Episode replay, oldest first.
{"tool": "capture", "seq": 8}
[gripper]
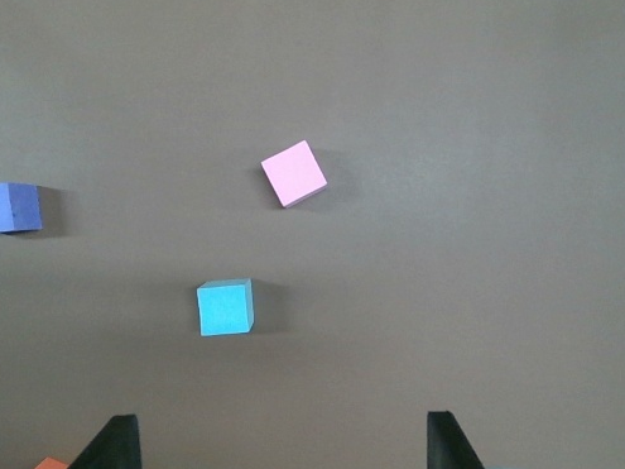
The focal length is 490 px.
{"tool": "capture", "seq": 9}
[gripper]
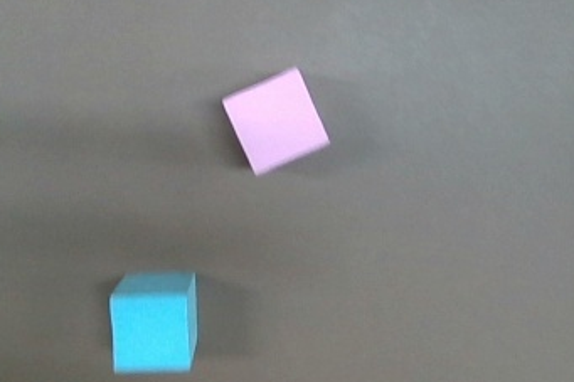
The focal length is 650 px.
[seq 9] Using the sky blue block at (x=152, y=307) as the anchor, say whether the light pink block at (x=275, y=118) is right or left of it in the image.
right
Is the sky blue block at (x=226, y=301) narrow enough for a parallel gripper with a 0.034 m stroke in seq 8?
no
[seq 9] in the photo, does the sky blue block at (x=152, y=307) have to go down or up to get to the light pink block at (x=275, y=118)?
up
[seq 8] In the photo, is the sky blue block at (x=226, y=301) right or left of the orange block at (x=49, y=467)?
right
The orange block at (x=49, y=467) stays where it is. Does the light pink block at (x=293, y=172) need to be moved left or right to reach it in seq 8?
left
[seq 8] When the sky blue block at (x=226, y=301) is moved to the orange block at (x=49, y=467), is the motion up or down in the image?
down
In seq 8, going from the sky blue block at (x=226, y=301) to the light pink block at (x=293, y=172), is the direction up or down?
up
